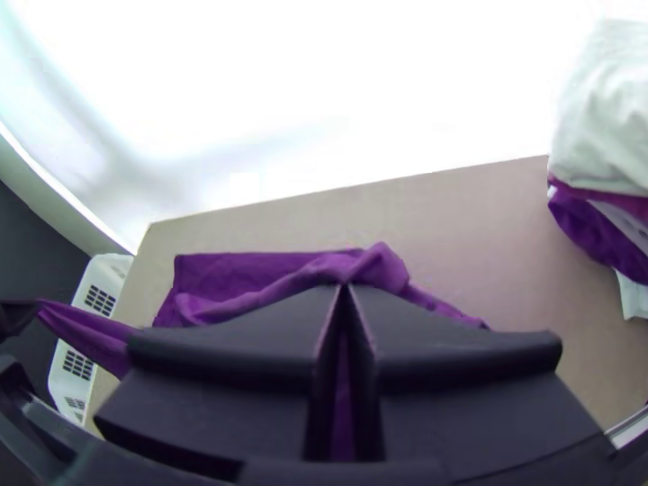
> Estimate the true distance between the spot at pixel column 538, row 294 and the spot at pixel column 533, row 31. (in millimeters)
339
> What is the distance between the camera and the spot at pixel column 538, row 294? (in millimeters)
269
> What's farther from the viewpoint: the spot at pixel column 133, row 337 or the spot at pixel column 420, row 284?
spot at pixel column 420, row 284
> Report the point-to-point distance between the spot at pixel column 420, row 284 and the spot at pixel column 411, row 320. (in millimeters)
300
